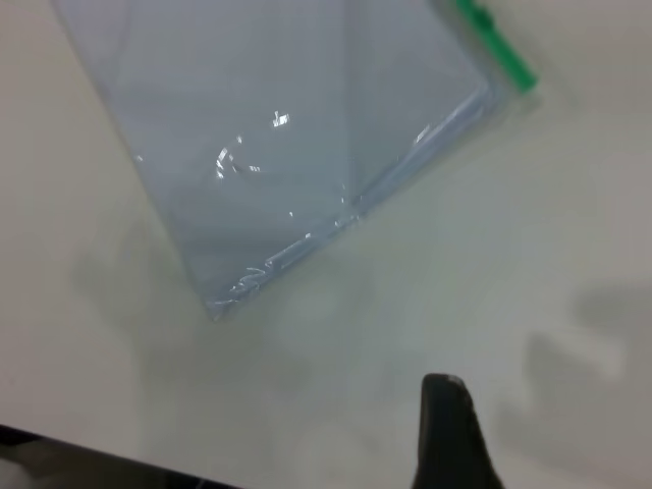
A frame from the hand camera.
Estimate the distance from the camera to the bag located at (285, 143). [cm] Number only.
39.7
Tell me if the spot at pixel (431, 18) is beyond 60 cm from the camera. (Y/N)
N
Along the viewing direction, how far away is the spot at pixel (637, 91)? [cm] Number only.
33.4
What's the distance to the spot at pixel (398, 455) from the camera position? [cm] Number only.
35.4
